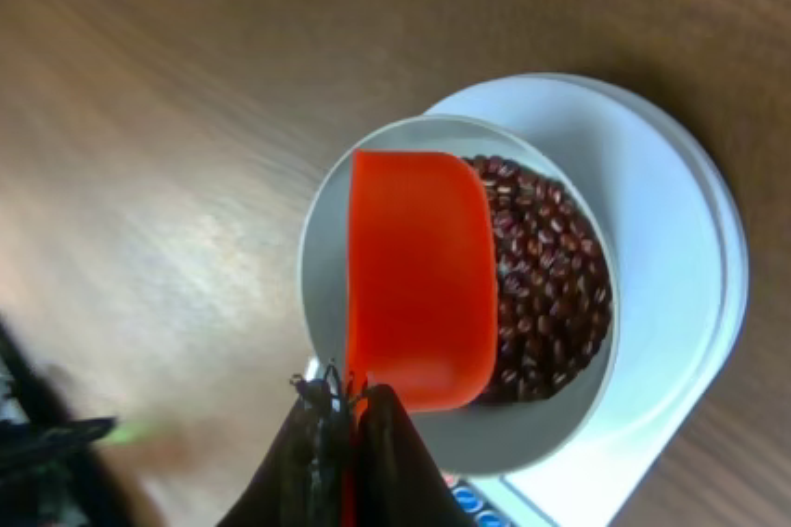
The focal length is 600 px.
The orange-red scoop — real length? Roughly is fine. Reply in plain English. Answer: Taking its longest dimension, the orange-red scoop measures about 2 in.
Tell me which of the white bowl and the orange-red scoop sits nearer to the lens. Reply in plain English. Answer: Of the white bowl and the orange-red scoop, the one in front from the camera's view is the orange-red scoop.
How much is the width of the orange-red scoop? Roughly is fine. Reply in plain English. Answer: A grasp on the orange-red scoop requires a jaw opening of about 1 in.
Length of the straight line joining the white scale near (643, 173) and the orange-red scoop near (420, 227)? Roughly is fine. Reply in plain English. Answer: Straight-line distance, the white scale near (643, 173) to the orange-red scoop near (420, 227): 5 in.
